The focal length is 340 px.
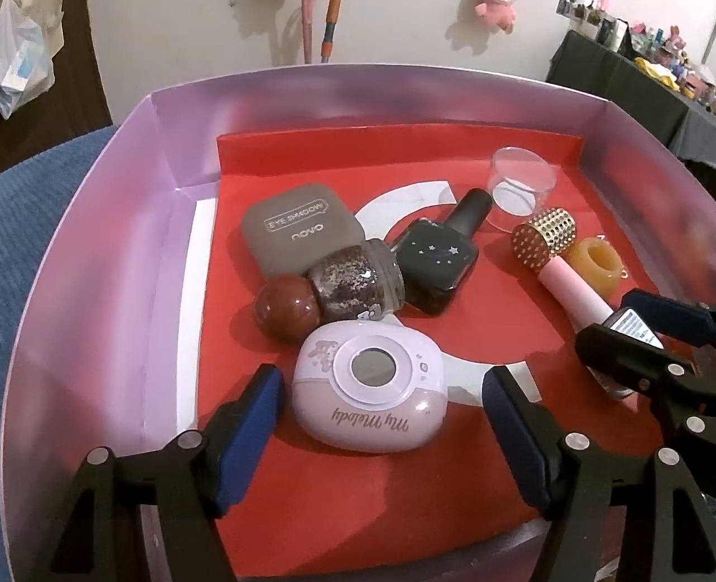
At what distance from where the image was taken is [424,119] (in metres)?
0.185

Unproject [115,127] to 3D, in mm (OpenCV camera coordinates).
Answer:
(-241, -156, 247)

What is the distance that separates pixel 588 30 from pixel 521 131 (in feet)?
4.775

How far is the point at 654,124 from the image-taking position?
708mm

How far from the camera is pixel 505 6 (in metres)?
0.799

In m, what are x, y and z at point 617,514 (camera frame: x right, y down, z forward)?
(0.103, 0.094, 0.087)

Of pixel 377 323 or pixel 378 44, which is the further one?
pixel 378 44

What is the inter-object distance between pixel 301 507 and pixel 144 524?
62 mm

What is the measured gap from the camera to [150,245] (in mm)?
157

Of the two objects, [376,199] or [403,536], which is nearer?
[403,536]

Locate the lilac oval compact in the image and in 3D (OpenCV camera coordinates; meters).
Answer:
(371, 397), at (0.004, 0.032, 0.099)

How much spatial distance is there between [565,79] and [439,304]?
1.505m

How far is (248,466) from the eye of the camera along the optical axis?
83 mm

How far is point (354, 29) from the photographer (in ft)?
3.005

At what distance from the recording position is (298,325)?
0.123 metres

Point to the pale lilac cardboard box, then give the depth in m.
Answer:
[106,238], 0.110 m

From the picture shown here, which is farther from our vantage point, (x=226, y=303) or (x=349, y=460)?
(x=226, y=303)

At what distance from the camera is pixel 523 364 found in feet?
0.438

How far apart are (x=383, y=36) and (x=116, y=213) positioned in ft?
3.953
